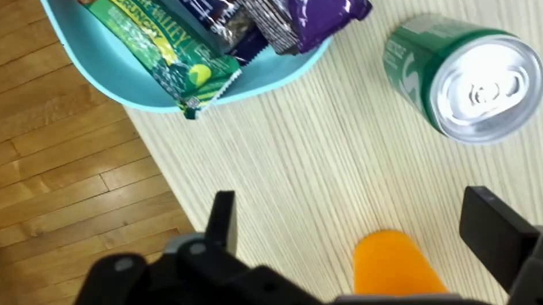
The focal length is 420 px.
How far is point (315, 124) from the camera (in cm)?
32.3
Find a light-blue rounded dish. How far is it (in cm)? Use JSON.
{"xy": [107, 64], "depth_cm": 29.5}
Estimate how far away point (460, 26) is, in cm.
22.6
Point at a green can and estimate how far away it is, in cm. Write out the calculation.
Position in the image: (464, 70)
Edge pixels: (448, 136), (475, 24)
Size in the image = √((475 - 448)² + (136 - 24)²) = 115 px
Actual size ≈ 5.6 cm
Distance from the camera = focal length · actual size / size in the image = 420 · 5.6 / 115 = 20.5 cm
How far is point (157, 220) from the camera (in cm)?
132.1
